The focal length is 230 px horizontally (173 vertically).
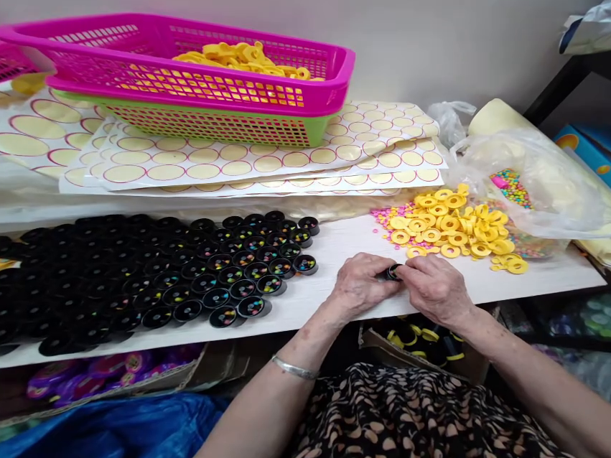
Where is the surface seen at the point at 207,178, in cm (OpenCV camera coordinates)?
(-13.2, -9.7, 36.7)

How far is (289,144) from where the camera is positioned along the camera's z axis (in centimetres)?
37.0

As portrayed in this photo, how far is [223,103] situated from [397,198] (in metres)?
0.31

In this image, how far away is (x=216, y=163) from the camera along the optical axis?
14.98 inches

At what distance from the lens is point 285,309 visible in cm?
35.4

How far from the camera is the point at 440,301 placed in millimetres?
231

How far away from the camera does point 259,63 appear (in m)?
0.39

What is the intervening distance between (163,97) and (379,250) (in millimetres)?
391

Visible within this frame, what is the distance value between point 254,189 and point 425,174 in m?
0.28

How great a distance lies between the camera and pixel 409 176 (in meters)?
0.36

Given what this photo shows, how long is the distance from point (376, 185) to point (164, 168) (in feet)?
1.00

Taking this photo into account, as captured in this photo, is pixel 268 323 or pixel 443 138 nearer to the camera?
pixel 268 323

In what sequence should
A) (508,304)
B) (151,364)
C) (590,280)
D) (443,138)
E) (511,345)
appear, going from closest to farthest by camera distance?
(511,345), (590,280), (443,138), (151,364), (508,304)

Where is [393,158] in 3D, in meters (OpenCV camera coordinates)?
(0.153, -0.167, 0.369)

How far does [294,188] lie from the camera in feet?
1.20

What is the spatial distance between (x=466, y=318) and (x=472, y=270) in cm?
13.7

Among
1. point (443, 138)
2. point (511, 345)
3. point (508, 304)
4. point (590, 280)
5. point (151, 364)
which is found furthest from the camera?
point (508, 304)

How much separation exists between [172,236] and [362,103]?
484mm

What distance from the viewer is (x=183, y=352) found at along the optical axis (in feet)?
1.66

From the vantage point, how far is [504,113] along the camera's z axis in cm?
42.0

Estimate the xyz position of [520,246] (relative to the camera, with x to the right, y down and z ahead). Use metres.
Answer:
(0.353, 0.042, 0.305)

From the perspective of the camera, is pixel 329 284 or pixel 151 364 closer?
pixel 329 284

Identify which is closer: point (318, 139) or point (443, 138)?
point (318, 139)
